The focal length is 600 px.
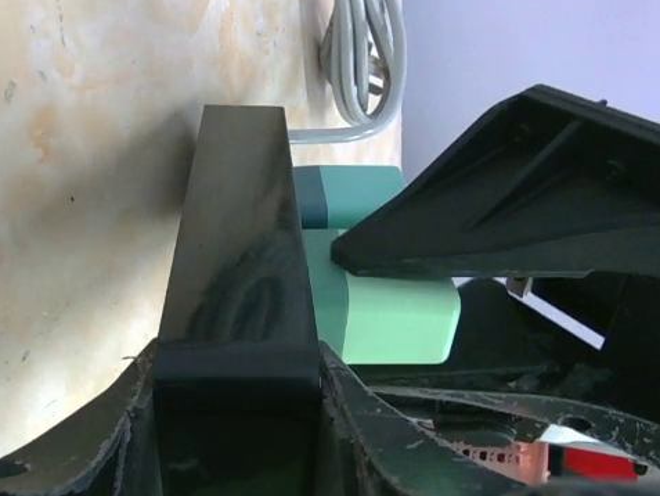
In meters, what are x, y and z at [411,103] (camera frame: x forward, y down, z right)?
(0.722, -0.167, 0.091)

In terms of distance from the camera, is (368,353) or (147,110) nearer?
(368,353)

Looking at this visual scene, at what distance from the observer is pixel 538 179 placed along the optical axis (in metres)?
0.187

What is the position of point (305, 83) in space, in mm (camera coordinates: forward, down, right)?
(357, -96, -16)

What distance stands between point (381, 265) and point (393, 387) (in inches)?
1.99

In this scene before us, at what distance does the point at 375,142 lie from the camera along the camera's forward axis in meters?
0.537

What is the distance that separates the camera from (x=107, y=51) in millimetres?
184

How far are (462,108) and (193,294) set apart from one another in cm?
62.9

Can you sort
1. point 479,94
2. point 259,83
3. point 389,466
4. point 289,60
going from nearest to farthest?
point 389,466
point 259,83
point 289,60
point 479,94

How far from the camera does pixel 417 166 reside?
75.0cm

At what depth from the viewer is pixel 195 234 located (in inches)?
5.87

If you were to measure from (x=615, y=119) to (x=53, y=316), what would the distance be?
6.75 inches

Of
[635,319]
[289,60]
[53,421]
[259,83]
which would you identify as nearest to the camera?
[53,421]

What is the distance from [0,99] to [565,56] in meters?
0.630

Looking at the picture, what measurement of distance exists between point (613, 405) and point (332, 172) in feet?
0.398

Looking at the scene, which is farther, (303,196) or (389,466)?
(303,196)

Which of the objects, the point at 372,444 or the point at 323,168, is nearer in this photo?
the point at 372,444

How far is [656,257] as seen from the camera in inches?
6.44

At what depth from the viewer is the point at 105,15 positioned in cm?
18.2

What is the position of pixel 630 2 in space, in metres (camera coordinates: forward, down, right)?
(0.630, -0.235, 0.283)

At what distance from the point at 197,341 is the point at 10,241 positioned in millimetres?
70

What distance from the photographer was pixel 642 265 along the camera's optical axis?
16.6 cm

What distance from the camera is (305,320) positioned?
0.124 m
